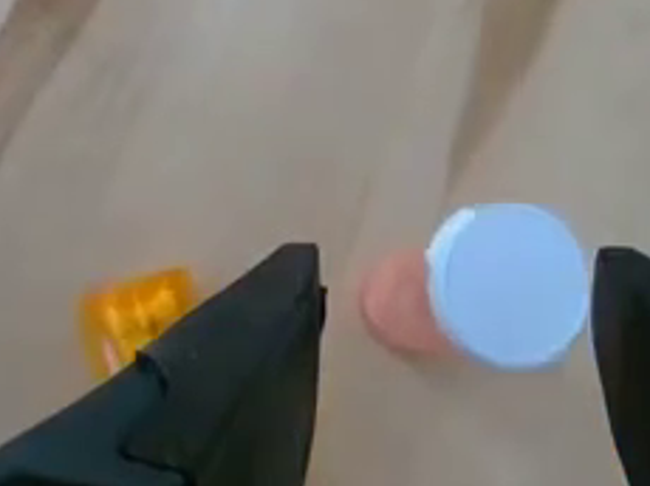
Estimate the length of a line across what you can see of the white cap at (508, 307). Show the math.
Real size ≈ 2.4 cm
Endpoints: (508, 204), (508, 368)
Size in pixels = 368 − 204 = 164 px
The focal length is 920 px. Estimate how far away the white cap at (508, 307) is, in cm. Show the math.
Depth = focal length × real size ÷ size in pixels = 920 × 2.4 ÷ 164 = 13.5 cm
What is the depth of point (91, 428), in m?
0.063
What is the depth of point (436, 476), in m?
0.200
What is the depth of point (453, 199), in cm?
21.4
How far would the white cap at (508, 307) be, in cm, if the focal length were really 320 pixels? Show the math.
Depth = focal length × real size ÷ size in pixels = 320 × 2.4 ÷ 164 = 4.7 cm
